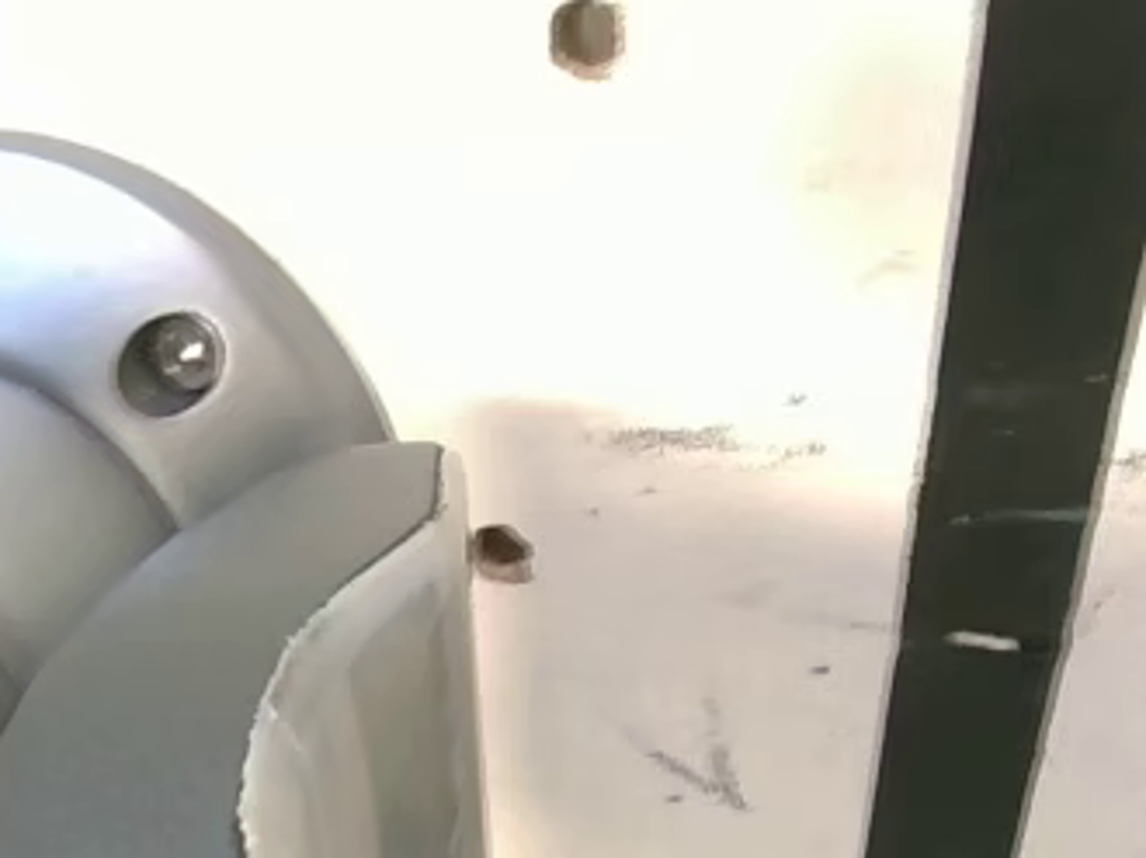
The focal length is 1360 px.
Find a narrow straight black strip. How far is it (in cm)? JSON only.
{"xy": [1026, 484], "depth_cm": 16.1}
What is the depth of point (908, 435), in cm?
16.2
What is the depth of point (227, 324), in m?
0.17
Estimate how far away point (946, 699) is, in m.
0.18
